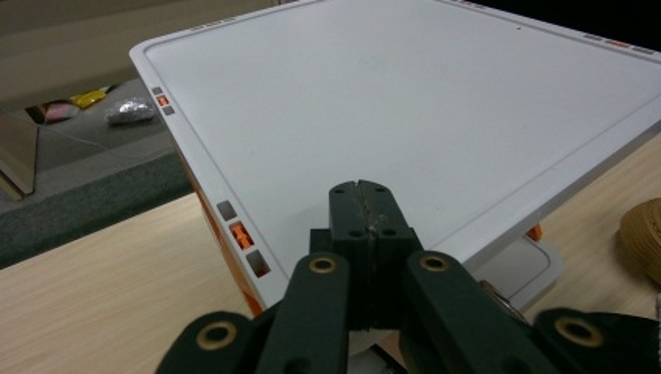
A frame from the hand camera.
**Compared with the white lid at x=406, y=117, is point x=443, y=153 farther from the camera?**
No

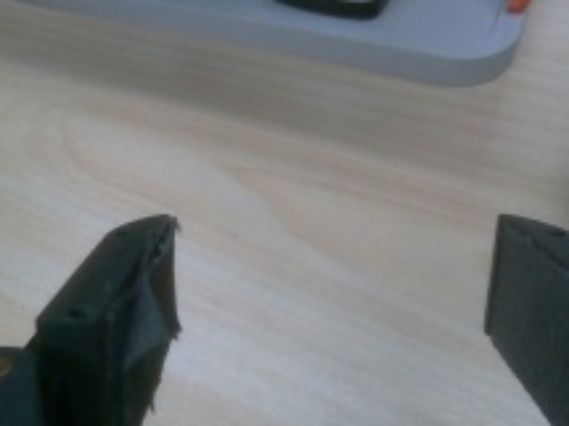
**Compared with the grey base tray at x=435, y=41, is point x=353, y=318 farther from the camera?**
No

